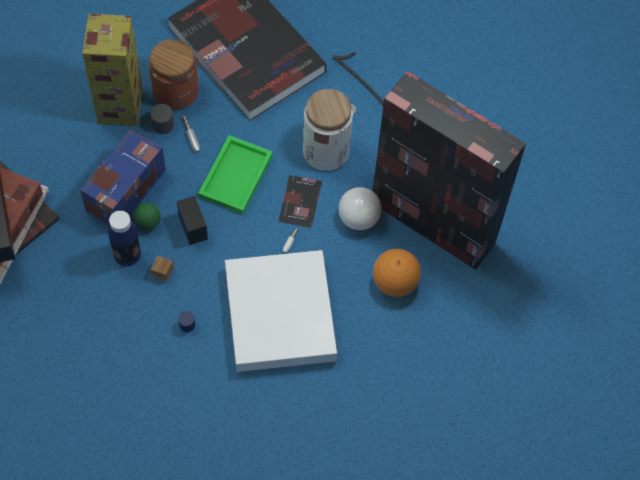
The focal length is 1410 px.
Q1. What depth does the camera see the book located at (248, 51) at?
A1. 2.33m

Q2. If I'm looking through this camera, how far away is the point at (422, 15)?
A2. 2.41m

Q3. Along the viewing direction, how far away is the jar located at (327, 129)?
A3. 2.15m

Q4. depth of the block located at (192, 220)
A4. 2.17m

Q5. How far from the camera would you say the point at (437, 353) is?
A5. 2.13m

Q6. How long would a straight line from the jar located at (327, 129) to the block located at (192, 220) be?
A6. 0.25m

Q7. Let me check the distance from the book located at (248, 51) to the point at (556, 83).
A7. 0.52m

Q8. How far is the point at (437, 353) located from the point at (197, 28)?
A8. 0.68m

